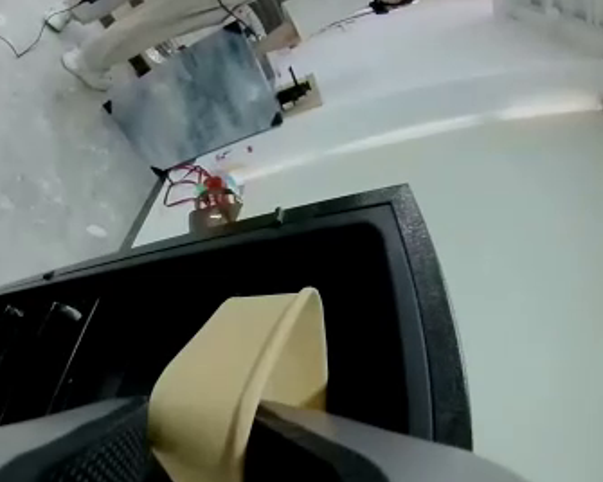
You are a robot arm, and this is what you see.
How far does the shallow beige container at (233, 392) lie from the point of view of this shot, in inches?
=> 3.6 in
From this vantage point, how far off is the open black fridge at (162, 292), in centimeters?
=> 28.6 cm
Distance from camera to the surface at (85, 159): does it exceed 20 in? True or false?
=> true
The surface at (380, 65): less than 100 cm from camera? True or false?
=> false
